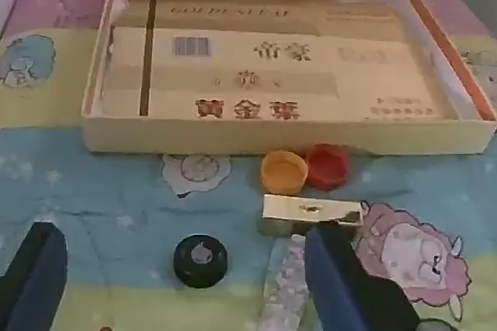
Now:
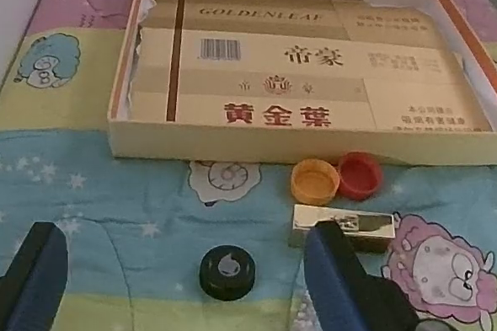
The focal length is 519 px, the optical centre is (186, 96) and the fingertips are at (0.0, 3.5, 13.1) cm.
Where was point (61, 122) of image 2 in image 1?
[37, 120]
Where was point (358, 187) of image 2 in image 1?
[327, 177]
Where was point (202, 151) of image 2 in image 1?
[175, 145]
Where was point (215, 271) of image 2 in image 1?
[188, 259]
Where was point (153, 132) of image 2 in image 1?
[127, 127]
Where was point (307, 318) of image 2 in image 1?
[279, 302]
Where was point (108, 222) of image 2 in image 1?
[84, 215]
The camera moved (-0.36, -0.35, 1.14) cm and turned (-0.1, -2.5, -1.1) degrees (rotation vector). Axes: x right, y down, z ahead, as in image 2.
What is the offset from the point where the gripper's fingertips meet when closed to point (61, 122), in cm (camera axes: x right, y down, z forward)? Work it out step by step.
Same point in image 1: (37, 120)
Lens distortion: small
Without the rotation = (37, 120) rotated by (0.1, 2.5, 1.1) degrees = (61, 116)
Disparity in y = 116 - 122 = -6 px, too small to triangulate
Estimated depth ≈ 35.8 cm
Right of the camera ≈ -8.9 cm
Down from the camera ≈ 1.9 cm
Offset = (right, down, depth) - fingertips = (-8.9, 1.9, 35.8) - (0.0, 3.5, 13.1) = (-8.9, -1.6, 22.7) cm
Is that point where the fingertips would close? no
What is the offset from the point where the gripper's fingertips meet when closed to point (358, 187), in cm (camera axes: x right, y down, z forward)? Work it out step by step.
Same point in image 1: (327, 177)
Lens distortion: small
Without the rotation = (327, 177) rotated by (0.1, 2.5, 1.1) degrees = (350, 180)
Disparity in x = 350 - 358 = -8 px, too small to triangulate
Estimated depth ≈ 31.1 cm
Right of the camera ≈ 10.8 cm
Down from the camera ≈ 5.8 cm
Offset = (right, down, depth) - fingertips = (10.8, 5.8, 31.1) - (0.0, 3.5, 13.1) = (10.8, 2.3, 18.0) cm
Is that point where the fingertips would close? no
